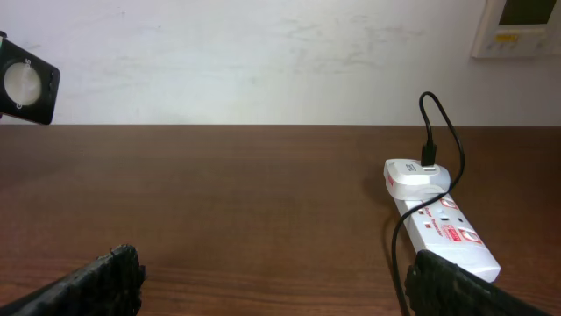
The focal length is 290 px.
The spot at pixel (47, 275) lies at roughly 11.6 inches from the camera.
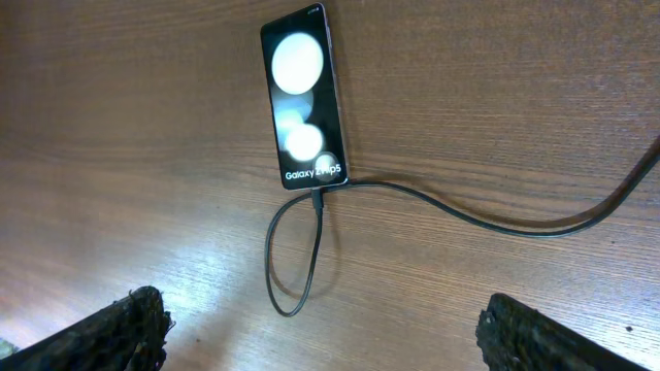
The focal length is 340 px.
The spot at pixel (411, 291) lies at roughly 11.7 inches from the camera.
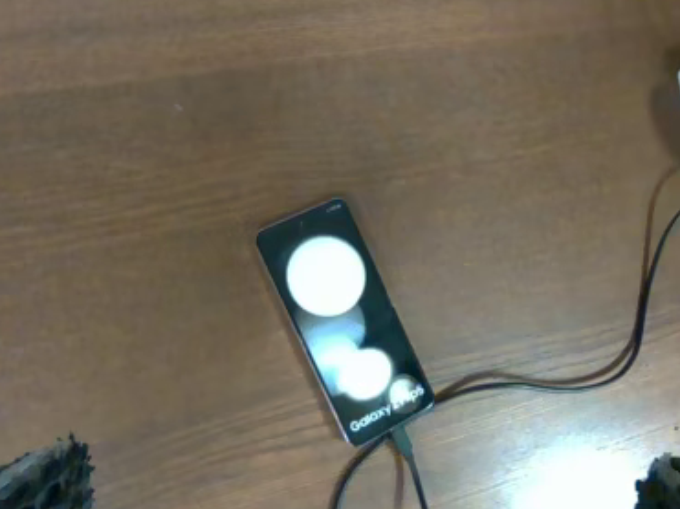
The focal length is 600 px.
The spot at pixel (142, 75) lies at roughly 16.2 inches from the camera.
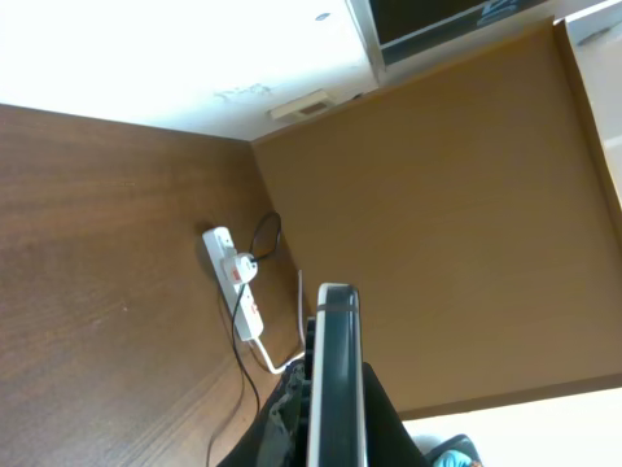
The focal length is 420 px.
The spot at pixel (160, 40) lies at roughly 17.2 inches from the camera.
